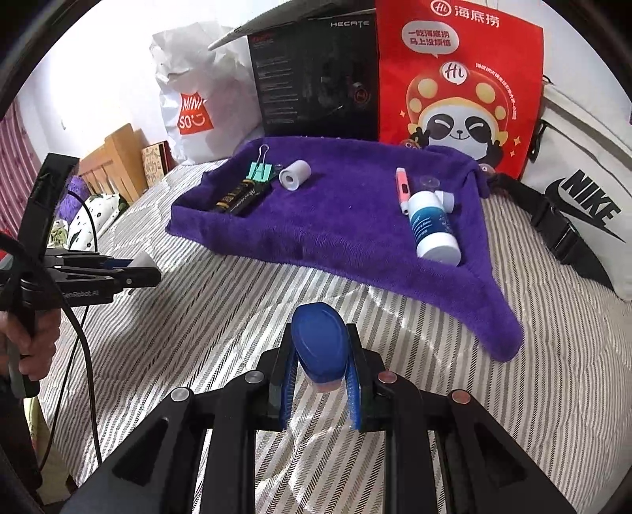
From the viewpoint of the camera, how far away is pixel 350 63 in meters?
0.253

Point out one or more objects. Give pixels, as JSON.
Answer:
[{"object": "wooden headboard", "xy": [115, 162]}, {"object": "red panda-print bag", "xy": [458, 79]}]

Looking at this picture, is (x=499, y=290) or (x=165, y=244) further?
(x=165, y=244)

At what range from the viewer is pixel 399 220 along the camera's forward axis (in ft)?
0.782

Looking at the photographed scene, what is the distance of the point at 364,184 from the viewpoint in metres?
0.288

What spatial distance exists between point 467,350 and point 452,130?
0.279 meters

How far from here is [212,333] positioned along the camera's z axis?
0.181 m

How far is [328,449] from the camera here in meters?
0.119

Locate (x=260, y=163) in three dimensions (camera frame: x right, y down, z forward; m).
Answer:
(-0.086, -0.150, 0.317)

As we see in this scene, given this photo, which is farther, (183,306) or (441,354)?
(183,306)

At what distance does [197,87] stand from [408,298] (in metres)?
0.423

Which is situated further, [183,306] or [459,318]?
[183,306]

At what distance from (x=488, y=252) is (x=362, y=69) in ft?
0.967

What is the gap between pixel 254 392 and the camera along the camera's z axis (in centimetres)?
6.8

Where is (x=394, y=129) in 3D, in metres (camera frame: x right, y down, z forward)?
(0.106, -0.199, 0.297)

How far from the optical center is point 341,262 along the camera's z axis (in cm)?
18.8

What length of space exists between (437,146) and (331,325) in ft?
0.993

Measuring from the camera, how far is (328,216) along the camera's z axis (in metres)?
0.252
